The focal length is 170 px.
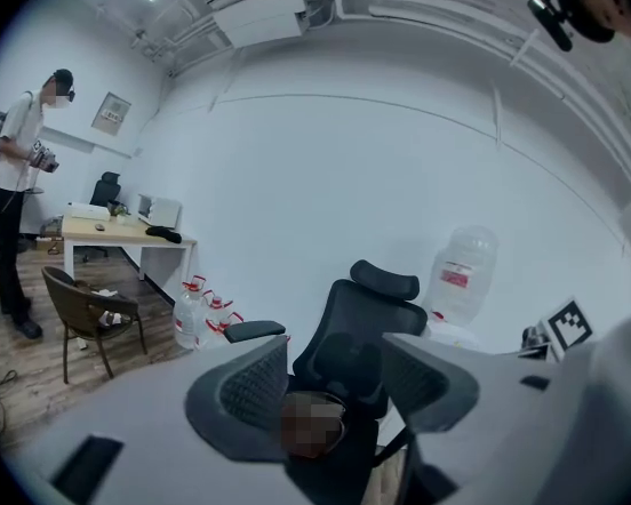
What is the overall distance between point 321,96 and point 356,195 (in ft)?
2.914

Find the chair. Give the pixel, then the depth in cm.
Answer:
(360, 355), 70.9 cm

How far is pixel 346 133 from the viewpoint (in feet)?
3.267

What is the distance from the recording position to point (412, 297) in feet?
2.324

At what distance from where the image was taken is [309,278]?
1051 mm

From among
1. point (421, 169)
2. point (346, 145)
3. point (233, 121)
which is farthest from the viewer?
point (233, 121)

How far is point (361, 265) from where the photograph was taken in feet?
2.899

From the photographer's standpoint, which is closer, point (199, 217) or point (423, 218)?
point (423, 218)

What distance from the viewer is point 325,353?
29.68 inches

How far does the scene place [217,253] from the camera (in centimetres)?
126.1

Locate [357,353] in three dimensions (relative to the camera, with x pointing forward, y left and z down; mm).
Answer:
(719, -185, 471)

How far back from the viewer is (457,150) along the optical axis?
2.596ft

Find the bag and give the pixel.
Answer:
[308, 426]

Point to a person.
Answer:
(16, 219)

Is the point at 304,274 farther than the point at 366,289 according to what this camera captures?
Yes

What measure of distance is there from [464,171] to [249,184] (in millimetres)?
1466

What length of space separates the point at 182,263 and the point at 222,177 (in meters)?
0.805

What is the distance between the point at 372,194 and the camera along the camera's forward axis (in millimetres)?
954

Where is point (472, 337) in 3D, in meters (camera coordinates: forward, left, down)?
(0.579, -0.733, 0.416)

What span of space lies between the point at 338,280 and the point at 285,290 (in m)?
0.361
